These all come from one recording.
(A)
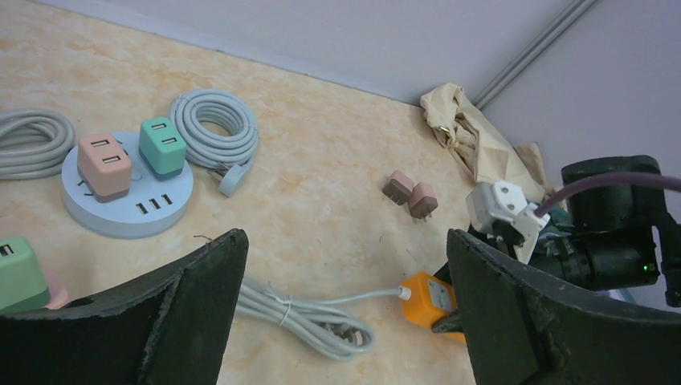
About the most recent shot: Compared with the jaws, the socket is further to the left in the image.
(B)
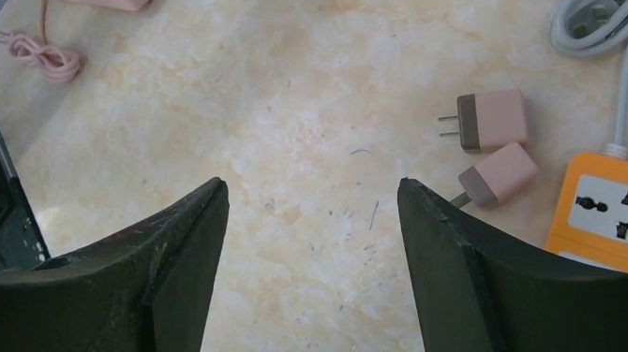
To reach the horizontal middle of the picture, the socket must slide left.
